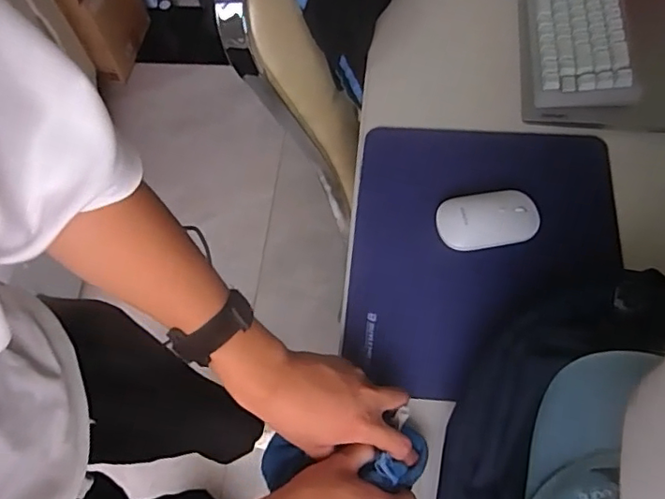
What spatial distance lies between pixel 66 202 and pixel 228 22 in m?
0.32

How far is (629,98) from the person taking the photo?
608mm

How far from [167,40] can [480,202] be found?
1.70 meters

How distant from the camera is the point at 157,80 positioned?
176.8 cm

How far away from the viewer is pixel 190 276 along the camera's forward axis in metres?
0.38

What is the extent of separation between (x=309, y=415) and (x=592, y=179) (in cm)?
41.4

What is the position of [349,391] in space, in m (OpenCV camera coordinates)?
(0.014, 0.112, 0.430)

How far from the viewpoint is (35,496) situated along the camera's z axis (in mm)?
426

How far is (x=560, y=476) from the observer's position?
369 mm

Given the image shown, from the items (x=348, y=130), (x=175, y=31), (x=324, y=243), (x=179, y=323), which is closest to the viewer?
(x=179, y=323)

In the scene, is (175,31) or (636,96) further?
(175,31)

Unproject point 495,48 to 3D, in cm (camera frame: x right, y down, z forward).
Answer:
(24.7, -30.6, 83.5)

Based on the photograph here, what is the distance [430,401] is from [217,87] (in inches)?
56.44

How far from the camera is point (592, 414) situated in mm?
389

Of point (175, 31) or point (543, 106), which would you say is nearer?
point (543, 106)

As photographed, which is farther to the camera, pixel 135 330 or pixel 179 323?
pixel 135 330

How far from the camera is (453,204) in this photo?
57.5cm

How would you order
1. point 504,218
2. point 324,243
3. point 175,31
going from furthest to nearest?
point 175,31, point 324,243, point 504,218

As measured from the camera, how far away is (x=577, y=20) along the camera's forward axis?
65.1cm

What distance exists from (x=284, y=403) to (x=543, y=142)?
43.4 centimetres

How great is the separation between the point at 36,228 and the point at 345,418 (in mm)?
247

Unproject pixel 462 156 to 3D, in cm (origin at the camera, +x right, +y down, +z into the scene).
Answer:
(14.7, -10.5, 62.2)

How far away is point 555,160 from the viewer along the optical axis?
2.032 ft
